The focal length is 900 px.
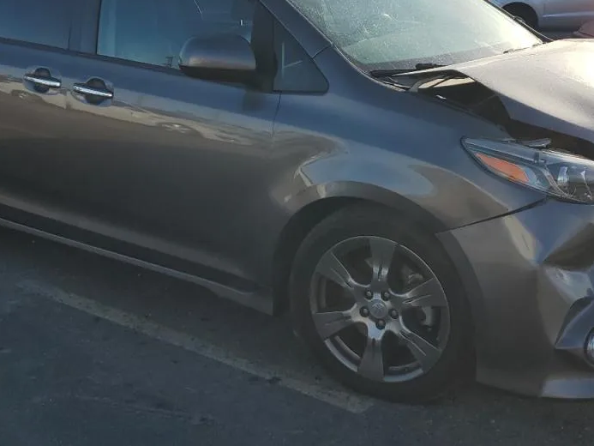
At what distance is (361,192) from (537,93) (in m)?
0.76

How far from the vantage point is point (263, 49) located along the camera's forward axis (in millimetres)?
3639

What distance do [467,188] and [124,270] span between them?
7.89 feet

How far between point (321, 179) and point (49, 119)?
160 centimetres

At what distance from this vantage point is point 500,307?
10.4ft

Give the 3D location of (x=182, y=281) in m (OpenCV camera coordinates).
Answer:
(-0.59, 0.30, 4.62)

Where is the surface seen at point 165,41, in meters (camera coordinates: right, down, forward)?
(-0.59, -0.82, 4.01)

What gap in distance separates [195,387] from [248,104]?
46.1 inches

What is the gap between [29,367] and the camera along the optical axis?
12.6 ft

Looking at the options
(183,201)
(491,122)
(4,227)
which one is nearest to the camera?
(491,122)

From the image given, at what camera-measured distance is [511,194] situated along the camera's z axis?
10.1 feet

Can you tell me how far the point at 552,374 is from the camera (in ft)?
10.3

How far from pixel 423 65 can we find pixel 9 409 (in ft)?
7.05

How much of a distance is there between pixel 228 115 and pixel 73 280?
1629 millimetres

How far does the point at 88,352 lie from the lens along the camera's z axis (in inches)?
157

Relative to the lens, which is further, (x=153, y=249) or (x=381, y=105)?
(x=153, y=249)

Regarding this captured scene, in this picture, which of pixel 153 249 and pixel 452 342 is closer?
pixel 452 342

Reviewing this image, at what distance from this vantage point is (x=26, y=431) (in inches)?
132

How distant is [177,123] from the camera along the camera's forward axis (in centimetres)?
383

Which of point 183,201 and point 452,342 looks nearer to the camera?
point 452,342

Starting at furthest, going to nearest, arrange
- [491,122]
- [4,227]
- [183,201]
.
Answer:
[4,227], [183,201], [491,122]

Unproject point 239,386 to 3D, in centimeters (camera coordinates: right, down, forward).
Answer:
(-23, 66, 371)

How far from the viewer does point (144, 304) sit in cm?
451
